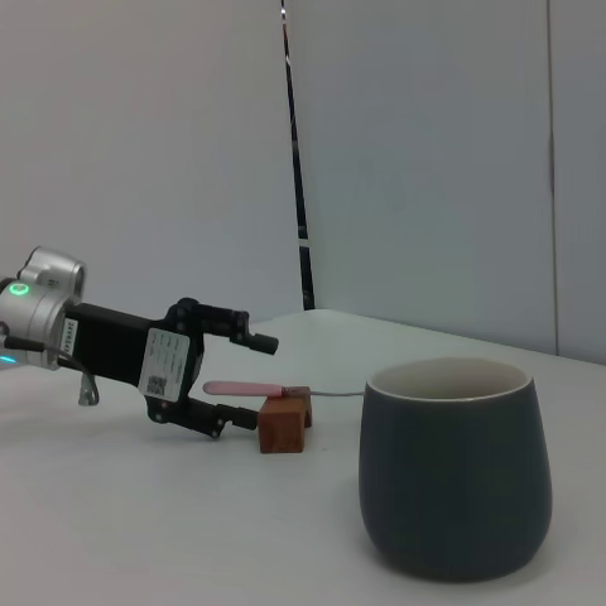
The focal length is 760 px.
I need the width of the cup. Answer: roughly 0.09 metres
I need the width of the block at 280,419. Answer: roughly 0.03 metres
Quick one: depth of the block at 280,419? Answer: Approximately 0.55 metres.
